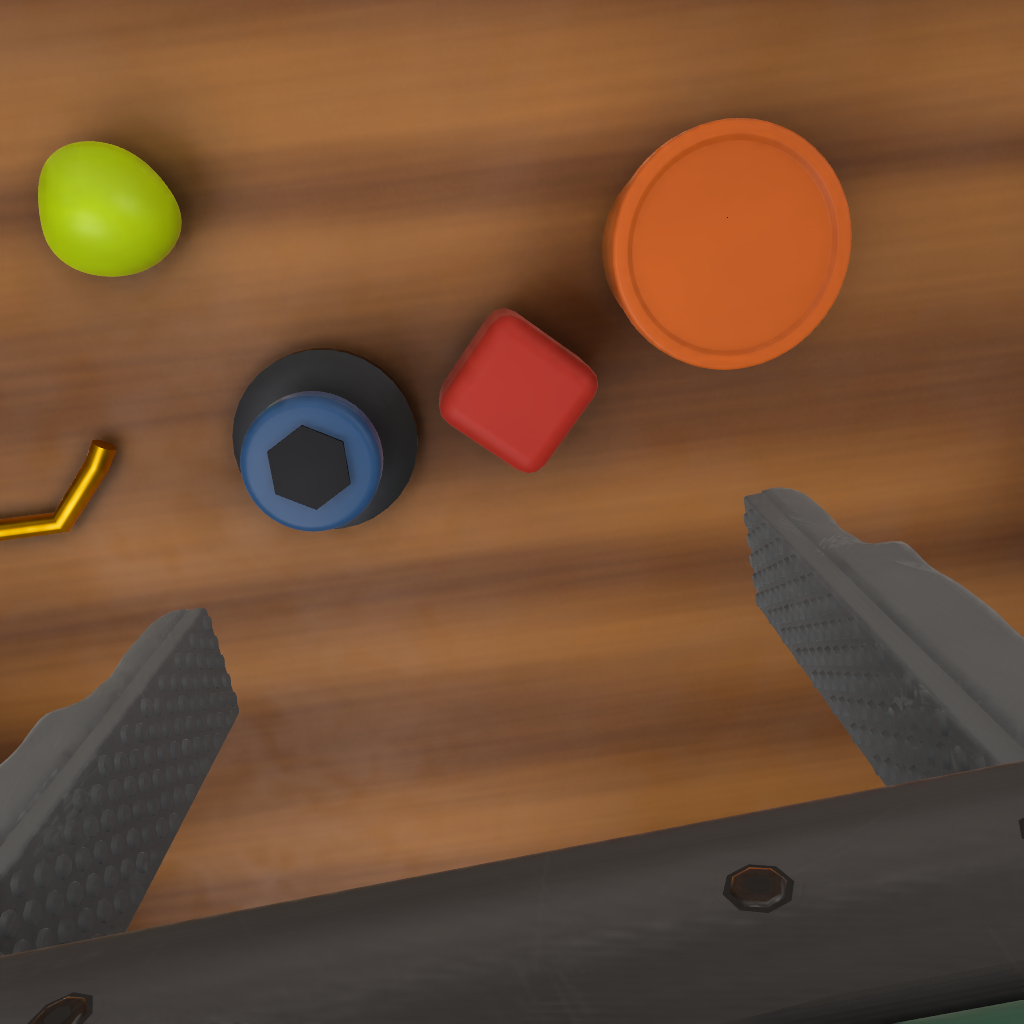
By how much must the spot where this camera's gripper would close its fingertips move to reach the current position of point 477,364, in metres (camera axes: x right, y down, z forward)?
(-0.007, -0.073, 0.158)

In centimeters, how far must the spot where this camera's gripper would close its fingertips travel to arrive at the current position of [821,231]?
21.6

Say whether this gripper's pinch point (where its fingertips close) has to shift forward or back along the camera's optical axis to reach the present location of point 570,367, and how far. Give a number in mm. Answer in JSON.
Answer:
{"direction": "forward", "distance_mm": 161}

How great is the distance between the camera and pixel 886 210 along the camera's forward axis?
15.05 inches

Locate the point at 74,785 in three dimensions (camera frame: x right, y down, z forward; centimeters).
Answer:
(-5.9, 3.7, 12.5)

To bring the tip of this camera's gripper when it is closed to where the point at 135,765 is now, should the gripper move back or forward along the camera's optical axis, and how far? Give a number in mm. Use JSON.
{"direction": "back", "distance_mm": 43}

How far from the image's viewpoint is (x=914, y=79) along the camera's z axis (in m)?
0.369

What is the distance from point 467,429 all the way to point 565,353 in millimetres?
46

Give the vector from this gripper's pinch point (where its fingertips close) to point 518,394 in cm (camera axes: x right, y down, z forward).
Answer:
(0.8, -6.2, 16.1)

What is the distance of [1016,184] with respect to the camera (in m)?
0.383

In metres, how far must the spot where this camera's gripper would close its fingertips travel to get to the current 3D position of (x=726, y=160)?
0.207

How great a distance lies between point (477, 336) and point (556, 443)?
5.3 centimetres

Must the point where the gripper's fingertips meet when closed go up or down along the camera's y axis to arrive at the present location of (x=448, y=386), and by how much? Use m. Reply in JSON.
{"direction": "up", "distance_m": 0.066}

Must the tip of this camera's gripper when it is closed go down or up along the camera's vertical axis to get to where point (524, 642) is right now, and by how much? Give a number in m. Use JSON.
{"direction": "down", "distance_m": 0.041}

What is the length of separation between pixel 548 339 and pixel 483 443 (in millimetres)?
46

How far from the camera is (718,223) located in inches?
12.73

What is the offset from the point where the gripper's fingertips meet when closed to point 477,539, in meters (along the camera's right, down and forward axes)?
(-0.010, -0.007, 0.226)

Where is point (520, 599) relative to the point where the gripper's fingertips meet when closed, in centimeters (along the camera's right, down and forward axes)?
(0.9, 2.1, 23.5)

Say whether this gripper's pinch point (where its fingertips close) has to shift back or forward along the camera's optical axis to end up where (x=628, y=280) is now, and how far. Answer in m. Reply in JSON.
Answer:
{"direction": "forward", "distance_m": 0.140}

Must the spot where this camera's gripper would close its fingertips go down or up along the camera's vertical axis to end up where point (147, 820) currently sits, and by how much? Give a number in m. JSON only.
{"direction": "down", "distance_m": 0.028}
